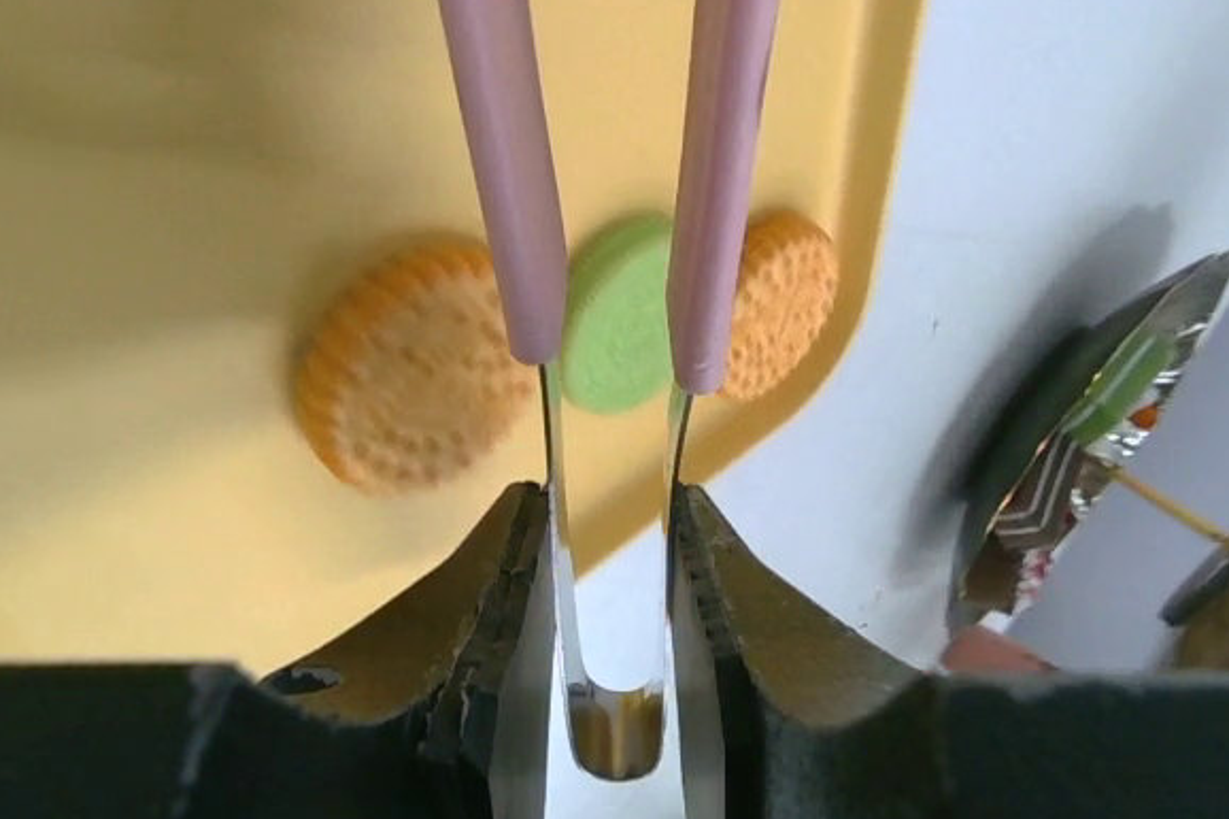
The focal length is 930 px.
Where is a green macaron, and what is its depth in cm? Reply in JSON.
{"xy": [615, 326], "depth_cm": 19.3}
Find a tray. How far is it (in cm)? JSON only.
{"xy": [90, 126], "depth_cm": 11.4}
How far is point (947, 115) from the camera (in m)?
0.271
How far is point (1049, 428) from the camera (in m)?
0.418
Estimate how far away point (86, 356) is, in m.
0.129
